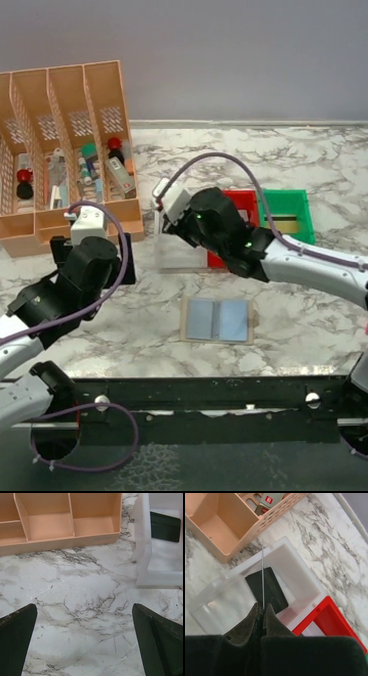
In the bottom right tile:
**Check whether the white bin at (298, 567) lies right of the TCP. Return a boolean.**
true

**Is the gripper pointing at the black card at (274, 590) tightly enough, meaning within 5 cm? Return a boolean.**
false

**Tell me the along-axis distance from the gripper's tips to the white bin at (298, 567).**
about 11.7 cm

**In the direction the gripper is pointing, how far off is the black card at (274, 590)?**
about 11.6 cm

